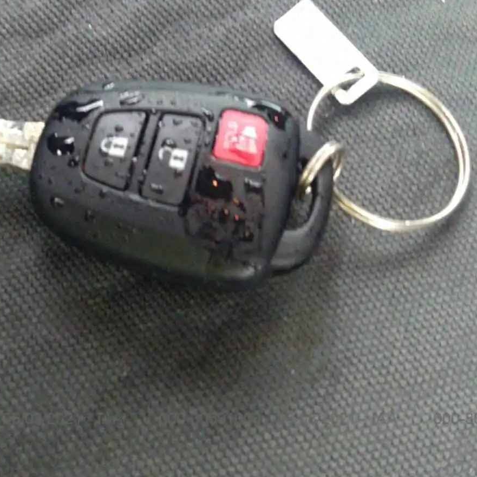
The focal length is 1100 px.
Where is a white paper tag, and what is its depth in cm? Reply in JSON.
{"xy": [325, 50], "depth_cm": 23.5}
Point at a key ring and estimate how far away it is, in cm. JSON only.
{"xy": [338, 156], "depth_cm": 21.5}
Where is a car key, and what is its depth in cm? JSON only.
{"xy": [144, 172], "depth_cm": 20.1}
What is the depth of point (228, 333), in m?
0.221
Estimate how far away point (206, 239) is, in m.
0.199
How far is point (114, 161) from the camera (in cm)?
20.2
